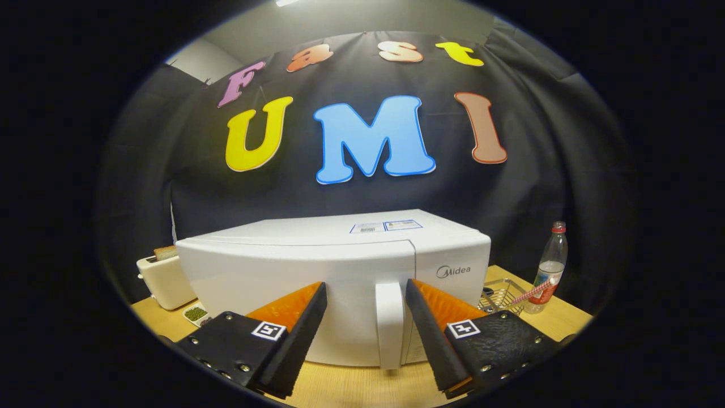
[request] What depth would a depth sensor at the camera report for the spot at pixel 518,229?
[reply] 0.457 m.
[request] Looking at this photo, is the microwave near 334,266 farther from the camera than the spot at pixel 397,83?
[reply] No.
[request] Is it the spot at pixel 255,267 or the spot at pixel 353,191 that's closer to the camera?
[reply] The spot at pixel 255,267.
[request] Estimate how far from the lens the spot at pixel 233,128 is.
[reply] 0.503 m.
[request] How much distance lies between the microwave near 334,266 and the spot at pixel 255,267, point to point?
[reply] 0.078 m.
